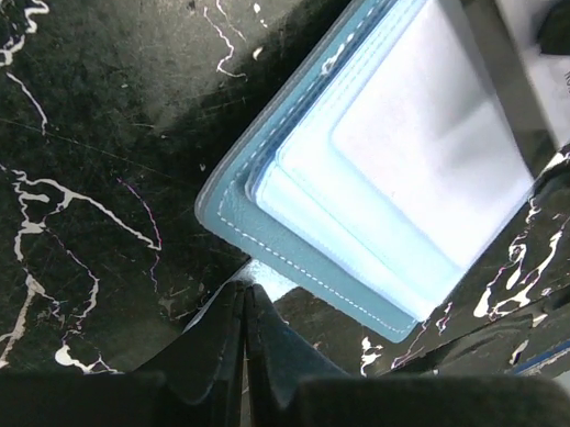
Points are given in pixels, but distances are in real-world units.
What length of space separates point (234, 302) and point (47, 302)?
1.94 inches

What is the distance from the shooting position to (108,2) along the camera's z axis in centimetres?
8.3

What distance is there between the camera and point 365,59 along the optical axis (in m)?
0.10

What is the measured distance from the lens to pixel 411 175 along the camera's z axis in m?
0.13

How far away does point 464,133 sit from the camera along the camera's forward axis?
5.05 inches

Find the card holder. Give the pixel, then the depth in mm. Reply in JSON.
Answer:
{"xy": [321, 220], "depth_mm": 121}

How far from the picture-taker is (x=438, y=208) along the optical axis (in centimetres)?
14.0

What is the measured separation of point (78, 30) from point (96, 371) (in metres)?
0.11

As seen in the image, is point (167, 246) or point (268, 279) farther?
point (268, 279)

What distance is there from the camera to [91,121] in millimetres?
95

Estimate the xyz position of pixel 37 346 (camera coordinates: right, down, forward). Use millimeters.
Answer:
(-70, 38, 128)

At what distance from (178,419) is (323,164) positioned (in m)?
0.08

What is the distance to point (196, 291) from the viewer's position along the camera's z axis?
141 millimetres

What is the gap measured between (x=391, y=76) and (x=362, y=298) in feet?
0.22

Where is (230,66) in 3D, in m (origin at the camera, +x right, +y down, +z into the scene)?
(-0.012, -0.031, 0.101)

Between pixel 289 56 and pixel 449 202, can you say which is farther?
pixel 449 202

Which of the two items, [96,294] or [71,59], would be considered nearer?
[71,59]

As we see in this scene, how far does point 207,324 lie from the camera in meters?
0.10
